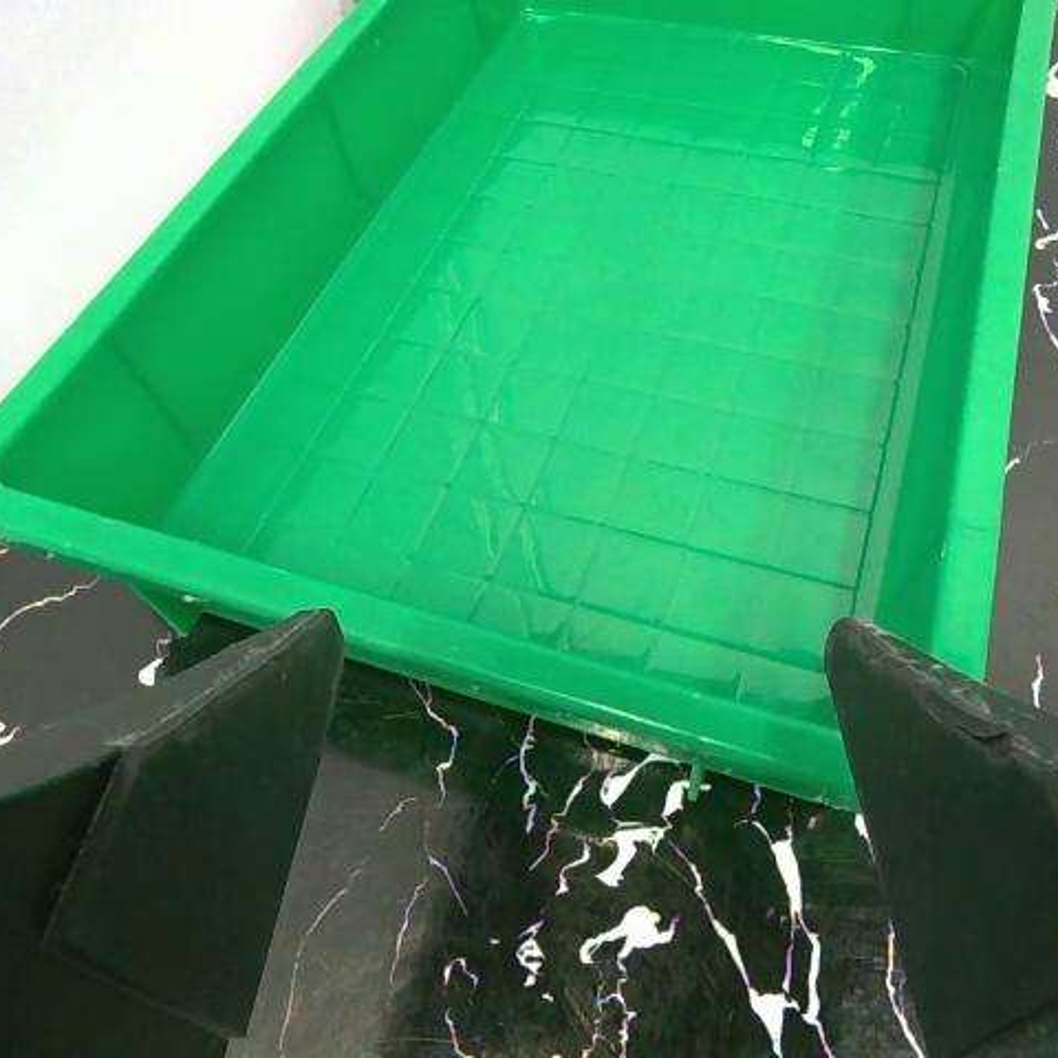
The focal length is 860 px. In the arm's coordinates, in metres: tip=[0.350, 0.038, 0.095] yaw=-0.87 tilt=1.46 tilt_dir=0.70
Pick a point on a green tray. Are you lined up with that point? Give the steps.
Green tray: pixel (569, 351)
Where the gripper would land if lowered vertically: (592, 708)
Offset right in the image ≈ -0.012 m
Offset up in the image ≈ 0.155 m
Image right, in the arm's axes = (cos(yaw), sin(yaw)) = (cos(-0.87), sin(-0.87)) = (0.645, -0.764)
Image up, in the arm's axes = (-sin(yaw), cos(yaw)) = (0.764, 0.645)
Move = offset right · image right + offset up · image up = -0.012 · (0.645, -0.764) + 0.155 · (0.764, 0.645) = (0.111, 0.109) m
New position = tip + move = (0.350, 0.038) + (0.111, 0.109) = (0.461, 0.147) m
Length of the move = √(0.111² + 0.109²) = 0.156 m
Lined up (within 0.02 m)? 0.156 ≥ 0.02, so no
